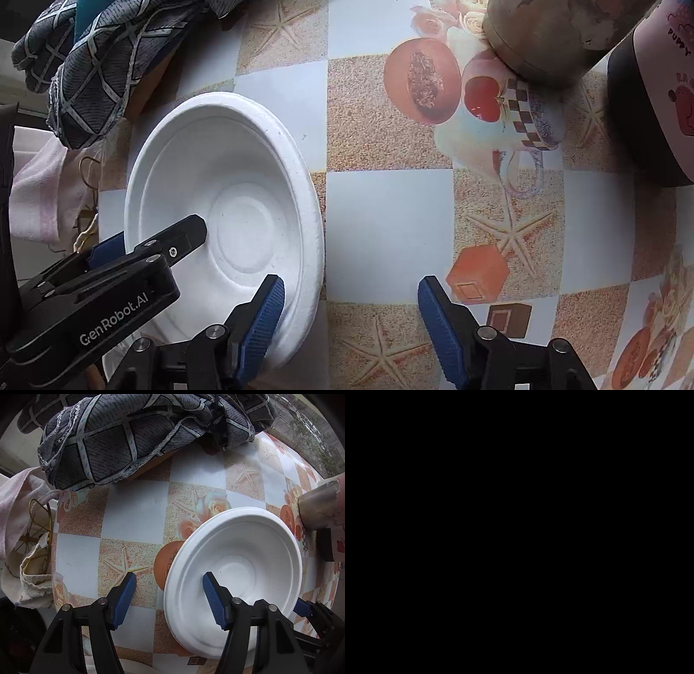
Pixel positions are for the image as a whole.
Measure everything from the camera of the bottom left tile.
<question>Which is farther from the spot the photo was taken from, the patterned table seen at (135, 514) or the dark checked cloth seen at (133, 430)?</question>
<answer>The patterned table.</answer>
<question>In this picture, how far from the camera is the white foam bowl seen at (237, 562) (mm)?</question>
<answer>123 mm.</answer>
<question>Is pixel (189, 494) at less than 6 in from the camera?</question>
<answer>Yep.</answer>
